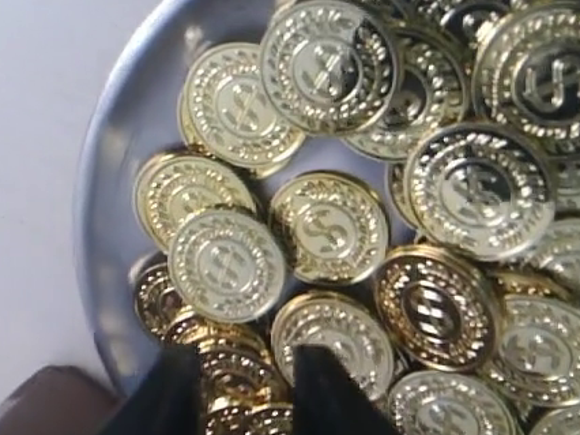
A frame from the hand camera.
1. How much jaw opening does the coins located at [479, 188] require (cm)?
3.0
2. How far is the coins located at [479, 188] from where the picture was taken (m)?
0.156
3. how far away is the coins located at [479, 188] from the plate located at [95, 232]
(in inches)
4.2
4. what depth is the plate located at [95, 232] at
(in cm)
19.7
